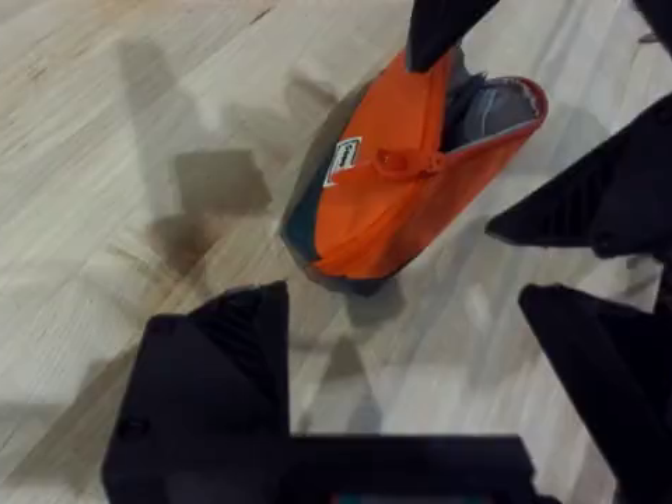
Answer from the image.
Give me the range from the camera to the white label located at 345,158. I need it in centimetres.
33.0 cm
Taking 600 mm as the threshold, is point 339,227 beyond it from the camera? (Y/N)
N
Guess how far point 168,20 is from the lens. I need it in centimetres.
35.2 cm
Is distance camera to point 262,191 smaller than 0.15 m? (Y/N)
N
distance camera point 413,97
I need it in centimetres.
31.6 cm
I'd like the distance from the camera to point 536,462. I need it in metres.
0.386 m
